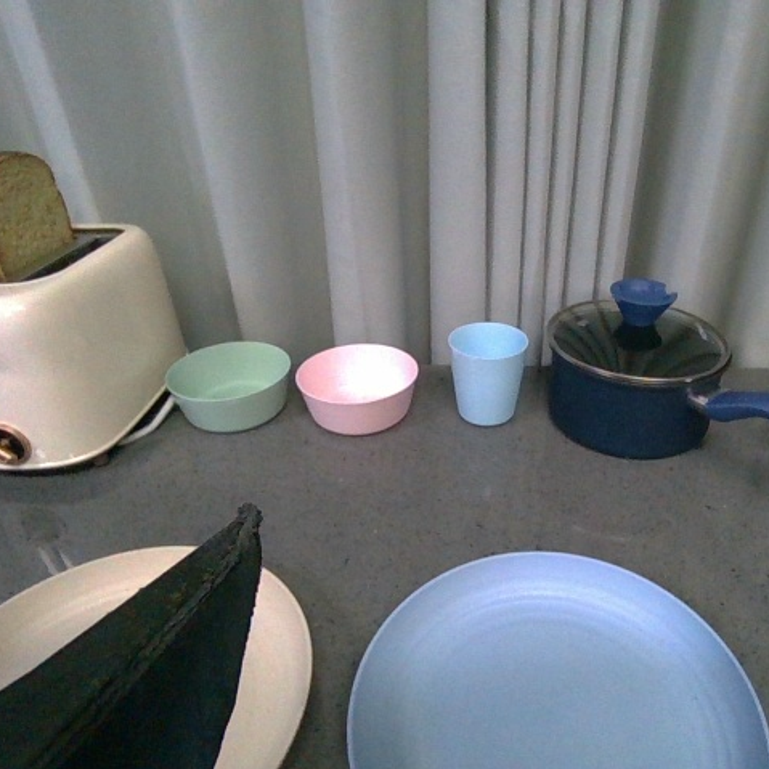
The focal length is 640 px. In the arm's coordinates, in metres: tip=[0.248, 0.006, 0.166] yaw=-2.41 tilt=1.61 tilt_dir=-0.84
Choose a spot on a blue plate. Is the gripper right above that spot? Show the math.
Blue plate: at (557, 665)
Going straight down, the gripper lands: below the image
Gap right in the image ≈ 0.039 m
Gap up in the image ≈ 0.187 m
Image right, in the arm's axes = (cos(yaw), sin(yaw)) = (cos(-2.41), sin(-2.41)) = (-0.744, -0.668)
Image up, in the arm's axes = (-sin(yaw), cos(yaw)) = (0.668, -0.744)
Move = gap right × image right + gap up × image up = 0.039 × (-0.744, -0.668) + 0.187 × (0.668, -0.744) = (0.096, -0.165) m
Target = tip + move = (0.248, 0.006) + (0.096, -0.165) = (0.344, -0.159) m
Length of the move = √(0.096² + (-0.165)²) = 0.191 m
Lined up (within 0.02 m)? 0.191 ≥ 0.02, so no
